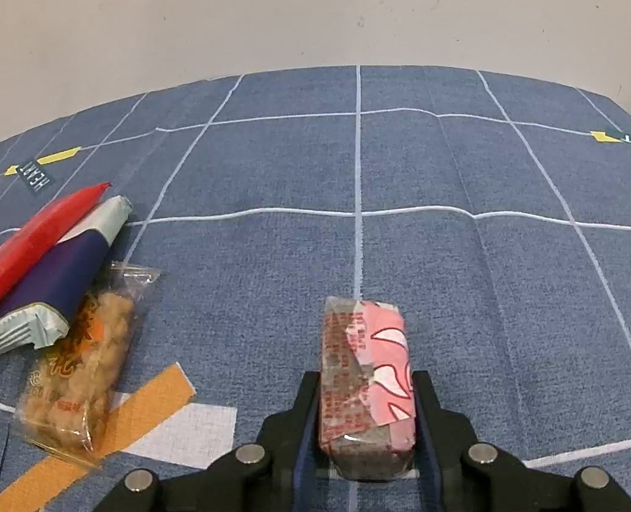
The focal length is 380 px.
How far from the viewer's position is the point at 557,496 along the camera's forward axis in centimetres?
5.5

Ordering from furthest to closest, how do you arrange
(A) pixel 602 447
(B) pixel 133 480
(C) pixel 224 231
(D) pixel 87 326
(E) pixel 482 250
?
(C) pixel 224 231
(E) pixel 482 250
(D) pixel 87 326
(A) pixel 602 447
(B) pixel 133 480

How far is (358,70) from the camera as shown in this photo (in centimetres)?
35.0

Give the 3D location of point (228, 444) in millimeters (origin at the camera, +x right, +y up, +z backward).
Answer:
(-32, -64, -116)

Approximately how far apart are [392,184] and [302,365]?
12.0 centimetres

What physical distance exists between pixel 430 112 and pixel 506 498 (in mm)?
276

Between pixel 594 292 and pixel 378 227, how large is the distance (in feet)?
0.364

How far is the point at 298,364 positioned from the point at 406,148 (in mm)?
163

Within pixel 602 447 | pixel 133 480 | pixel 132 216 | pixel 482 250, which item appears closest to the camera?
pixel 133 480

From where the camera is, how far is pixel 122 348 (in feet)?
0.453

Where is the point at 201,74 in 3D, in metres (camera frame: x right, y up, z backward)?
(-0.137, 0.210, -0.385)

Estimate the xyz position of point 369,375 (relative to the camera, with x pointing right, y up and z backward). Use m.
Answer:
(0.014, -0.032, -0.097)

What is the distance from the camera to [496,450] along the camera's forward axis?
0.070 m

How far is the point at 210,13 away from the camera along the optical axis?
0.335 metres

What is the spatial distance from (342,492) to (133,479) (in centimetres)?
6.5

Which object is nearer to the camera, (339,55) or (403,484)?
(403,484)

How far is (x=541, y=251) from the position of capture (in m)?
0.160

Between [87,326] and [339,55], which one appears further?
[339,55]

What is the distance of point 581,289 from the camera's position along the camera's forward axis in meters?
0.141

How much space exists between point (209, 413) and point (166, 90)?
392 mm

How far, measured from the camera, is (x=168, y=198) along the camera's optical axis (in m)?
0.224

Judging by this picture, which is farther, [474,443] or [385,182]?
[385,182]

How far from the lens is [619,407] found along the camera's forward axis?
99mm
